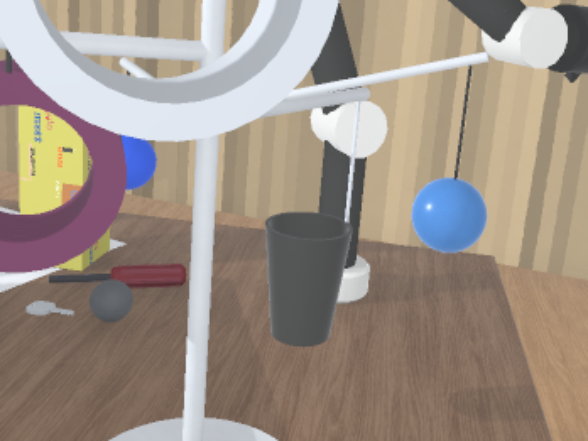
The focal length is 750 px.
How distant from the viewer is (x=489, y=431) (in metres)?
0.601

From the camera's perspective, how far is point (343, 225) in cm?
57.3

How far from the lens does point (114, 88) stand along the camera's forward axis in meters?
0.216

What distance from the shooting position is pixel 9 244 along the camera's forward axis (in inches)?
16.65

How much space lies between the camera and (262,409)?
614mm

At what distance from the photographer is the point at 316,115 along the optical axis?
31.17 inches

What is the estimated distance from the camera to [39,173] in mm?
825

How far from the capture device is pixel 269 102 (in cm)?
22.7
